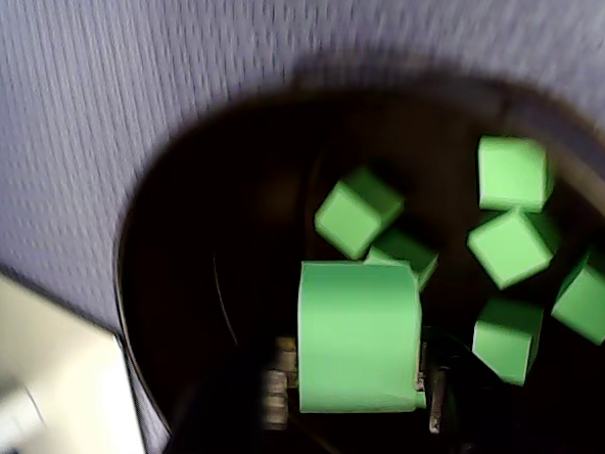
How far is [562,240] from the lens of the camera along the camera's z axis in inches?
6.57

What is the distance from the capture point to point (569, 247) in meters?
0.167

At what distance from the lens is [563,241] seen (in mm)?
167

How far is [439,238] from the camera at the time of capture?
0.624ft
